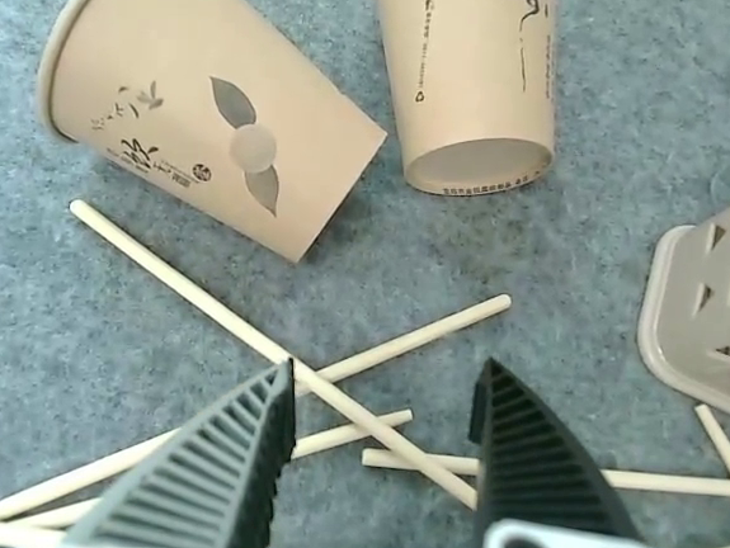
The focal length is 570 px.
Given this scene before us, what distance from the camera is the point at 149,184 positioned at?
0.19 meters

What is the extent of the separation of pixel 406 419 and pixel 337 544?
43 millimetres

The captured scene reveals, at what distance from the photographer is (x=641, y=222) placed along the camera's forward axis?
219mm

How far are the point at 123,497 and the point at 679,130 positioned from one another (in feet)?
0.78

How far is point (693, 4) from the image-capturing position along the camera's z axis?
254mm

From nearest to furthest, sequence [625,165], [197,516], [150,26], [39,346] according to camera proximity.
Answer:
[197,516]
[150,26]
[39,346]
[625,165]

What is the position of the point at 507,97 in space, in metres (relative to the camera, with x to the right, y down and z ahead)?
(0.042, -0.052, 0.170)

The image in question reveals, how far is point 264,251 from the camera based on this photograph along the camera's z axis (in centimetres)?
19.4

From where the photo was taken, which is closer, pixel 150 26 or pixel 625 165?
pixel 150 26

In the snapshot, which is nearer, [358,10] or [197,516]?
[197,516]

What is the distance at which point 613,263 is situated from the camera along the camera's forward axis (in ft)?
0.70

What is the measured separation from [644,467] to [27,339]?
20.3 cm

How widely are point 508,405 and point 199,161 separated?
0.10 metres

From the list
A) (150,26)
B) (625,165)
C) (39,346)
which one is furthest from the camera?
(625,165)

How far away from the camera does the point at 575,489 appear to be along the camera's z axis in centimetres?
8.7

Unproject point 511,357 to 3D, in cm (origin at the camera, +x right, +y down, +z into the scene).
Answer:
(5.0, 2.9, 19.7)

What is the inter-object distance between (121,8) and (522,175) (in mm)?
132

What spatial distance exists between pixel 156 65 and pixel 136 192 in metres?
0.06

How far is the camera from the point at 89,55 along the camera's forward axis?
0.14m

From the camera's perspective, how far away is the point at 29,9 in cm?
20.5

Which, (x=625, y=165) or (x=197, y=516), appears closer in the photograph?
(x=197, y=516)

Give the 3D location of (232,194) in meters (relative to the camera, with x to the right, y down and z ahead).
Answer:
(-0.037, -0.022, 0.159)

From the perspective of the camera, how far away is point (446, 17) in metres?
0.17
